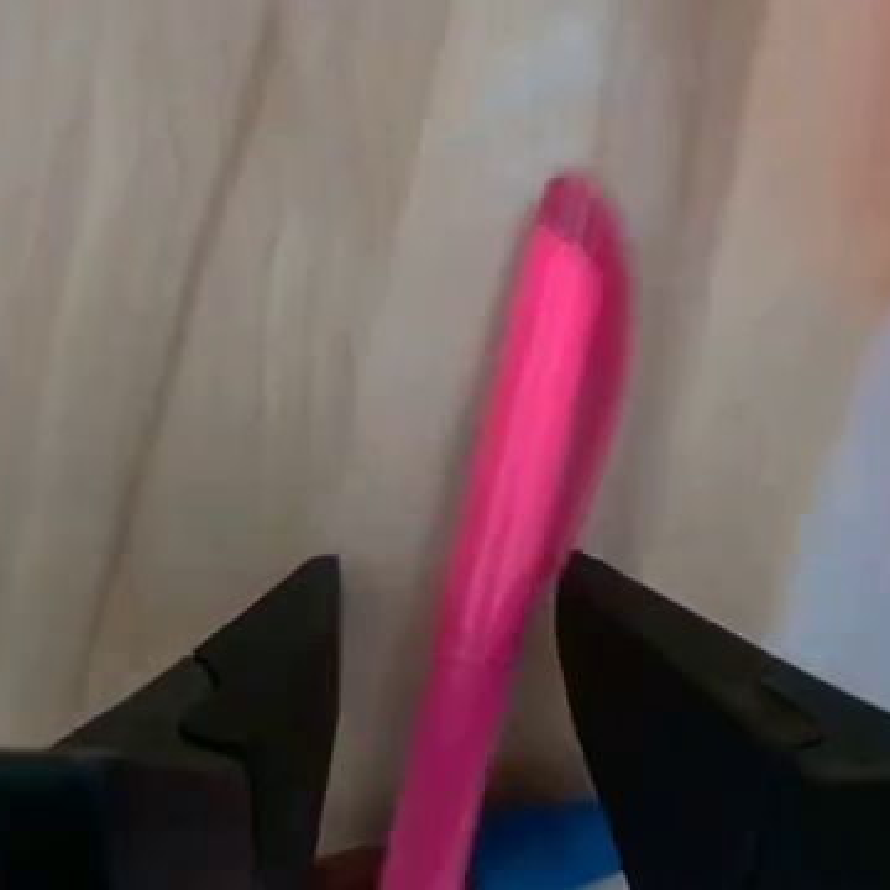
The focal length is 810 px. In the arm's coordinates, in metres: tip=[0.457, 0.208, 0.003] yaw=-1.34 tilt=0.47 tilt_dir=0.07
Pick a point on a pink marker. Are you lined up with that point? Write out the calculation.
Pink marker: pixel (550, 423)
Going straight down, the gripper lands at: (447, 584)
Offset right in the image ≈ 0.011 m
Offset up in the image ≈ 0.021 m
Image right, in the arm's axes = (cos(yaw), sin(yaw)) = (cos(-1.34), sin(-1.34)) = (0.229, -0.973)
Image up, in the arm's axes = (-sin(yaw), cos(yaw)) = (0.973, 0.229)
Move = offset right · image right + offset up · image up = 0.011 · (0.229, -0.973) + 0.021 · (0.973, 0.229) = (0.023, -0.006) m
New position = tip + move = (0.457, 0.208) + (0.023, -0.006) = (0.480, 0.202) m
Distance to move = √(0.023² + (-0.006)²) = 0.024 m
Lined up (within 0.02 m)? 0.024 ≥ 0.02, so no
